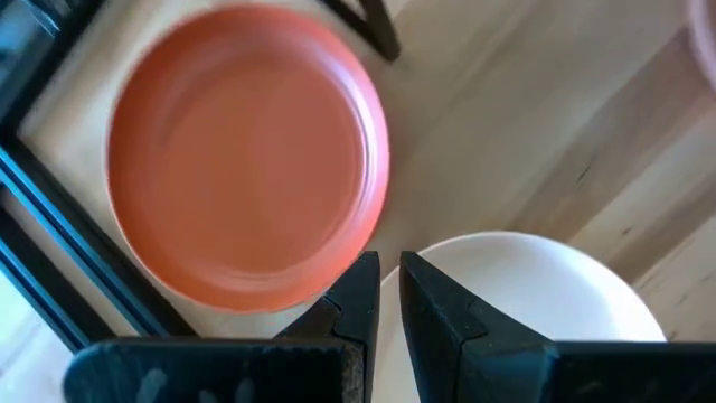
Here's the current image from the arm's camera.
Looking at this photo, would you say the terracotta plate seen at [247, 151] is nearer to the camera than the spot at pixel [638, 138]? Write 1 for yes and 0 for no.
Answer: 0
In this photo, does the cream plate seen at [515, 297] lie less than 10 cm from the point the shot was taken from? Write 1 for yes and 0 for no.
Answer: 0
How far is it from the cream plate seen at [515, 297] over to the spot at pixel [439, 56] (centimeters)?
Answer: 16 cm
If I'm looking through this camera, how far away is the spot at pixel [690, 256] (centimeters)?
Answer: 21 cm
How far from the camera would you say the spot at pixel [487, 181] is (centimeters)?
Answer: 23 cm
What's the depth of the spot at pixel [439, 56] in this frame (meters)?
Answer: 0.23 m
